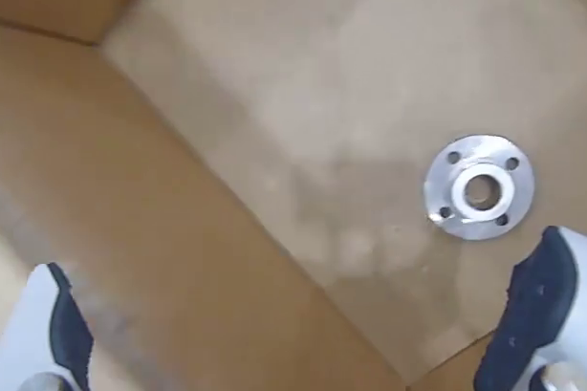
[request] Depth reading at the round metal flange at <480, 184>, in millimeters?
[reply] Approx. 247 mm.
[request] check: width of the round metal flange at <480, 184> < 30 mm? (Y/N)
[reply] N.
